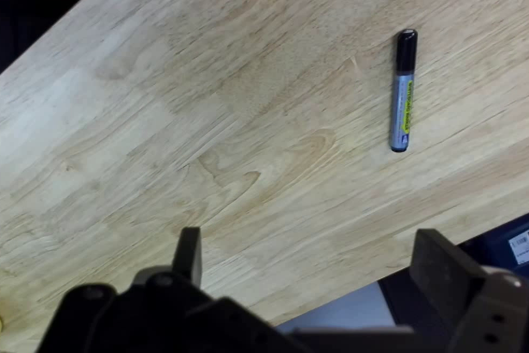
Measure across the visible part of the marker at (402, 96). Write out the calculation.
Physical size ~ 12.7 cm
Edge pixels: (398, 152), (407, 29)
Apparent size = sqrt((407 - 398)**2 + (152 - 29)**2) = 123 px
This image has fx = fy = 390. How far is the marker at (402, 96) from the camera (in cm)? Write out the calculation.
Distance = focal length * physical size / apparent size = 390 * 12.7 / 123 = 40.3 cm
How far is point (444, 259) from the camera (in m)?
0.136
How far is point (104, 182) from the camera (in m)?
0.468
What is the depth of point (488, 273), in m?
0.121
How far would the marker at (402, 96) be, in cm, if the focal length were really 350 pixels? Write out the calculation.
Distance = focal length * physical size / apparent size = 350 * 12.7 / 123 = 36.1 cm
